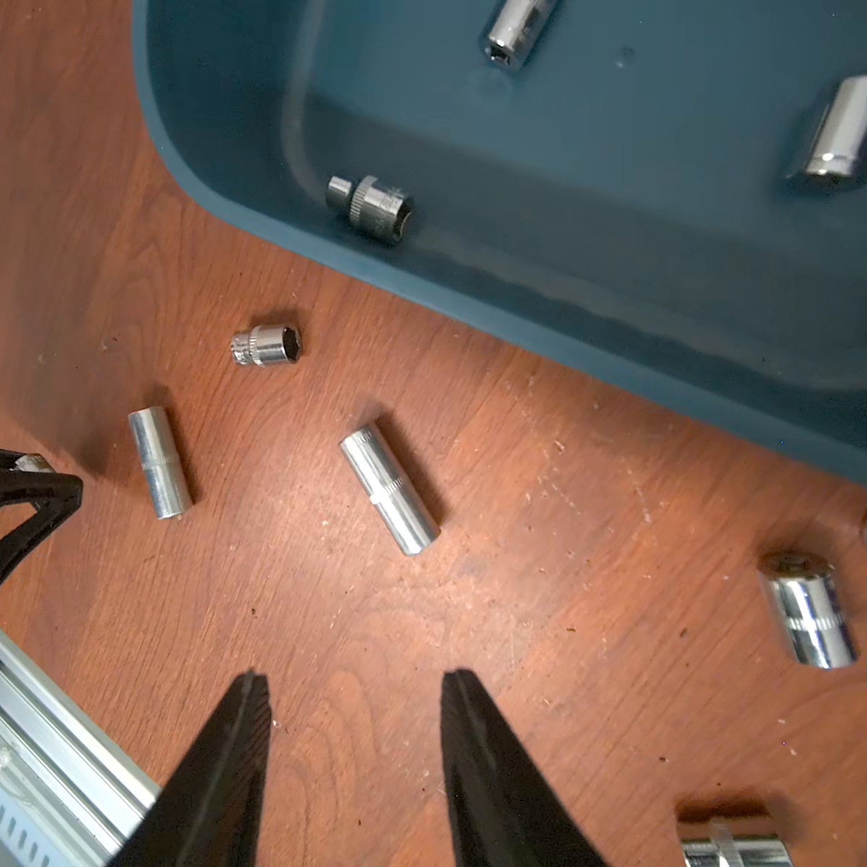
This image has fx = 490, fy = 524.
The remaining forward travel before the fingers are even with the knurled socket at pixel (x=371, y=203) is 4 in.
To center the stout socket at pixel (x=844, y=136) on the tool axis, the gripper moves 5 in right and 4 in up.
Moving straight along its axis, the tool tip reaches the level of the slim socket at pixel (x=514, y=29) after 5 in.
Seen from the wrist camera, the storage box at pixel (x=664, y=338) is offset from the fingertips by 4 in right.
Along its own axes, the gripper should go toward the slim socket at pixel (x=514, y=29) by 2 in right and 5 in up.
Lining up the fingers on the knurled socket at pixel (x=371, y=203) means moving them 0 in right and 3 in up.
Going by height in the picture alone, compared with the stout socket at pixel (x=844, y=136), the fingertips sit lower.
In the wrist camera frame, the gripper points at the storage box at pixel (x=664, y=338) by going up.
